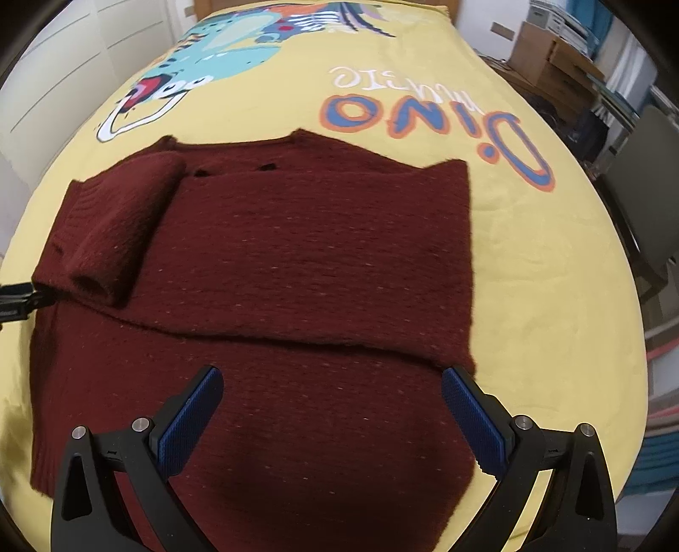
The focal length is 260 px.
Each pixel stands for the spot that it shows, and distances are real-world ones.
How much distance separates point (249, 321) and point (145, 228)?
0.14 m

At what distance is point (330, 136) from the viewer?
0.841 ft

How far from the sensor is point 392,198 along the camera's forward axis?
206 mm

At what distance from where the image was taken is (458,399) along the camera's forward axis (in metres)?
0.09

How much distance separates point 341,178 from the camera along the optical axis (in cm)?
21.4

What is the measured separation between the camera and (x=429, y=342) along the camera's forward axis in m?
0.17

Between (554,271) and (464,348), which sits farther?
(554,271)

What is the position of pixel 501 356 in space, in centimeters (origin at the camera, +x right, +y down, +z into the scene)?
(13.2, 5.2, 17.4)

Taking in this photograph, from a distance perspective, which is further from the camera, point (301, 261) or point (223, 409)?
point (301, 261)

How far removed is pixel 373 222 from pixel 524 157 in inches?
11.79

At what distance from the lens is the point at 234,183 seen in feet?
0.70

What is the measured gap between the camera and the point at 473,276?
0.595 ft

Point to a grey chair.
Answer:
(649, 183)

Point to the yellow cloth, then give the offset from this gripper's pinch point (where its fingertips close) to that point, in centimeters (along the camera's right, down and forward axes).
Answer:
(531, 276), offset (18.5, -5.0, 7.0)

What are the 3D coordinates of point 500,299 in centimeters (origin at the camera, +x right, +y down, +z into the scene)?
(14.0, 0.7, 19.2)

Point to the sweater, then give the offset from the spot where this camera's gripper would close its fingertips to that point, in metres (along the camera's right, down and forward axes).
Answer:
[297,255], offset (-0.029, -0.062, 0.060)

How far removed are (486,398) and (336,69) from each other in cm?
53.1

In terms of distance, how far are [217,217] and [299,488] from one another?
0.22m

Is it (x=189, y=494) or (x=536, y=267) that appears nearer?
(x=189, y=494)

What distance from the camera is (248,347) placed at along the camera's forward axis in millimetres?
168
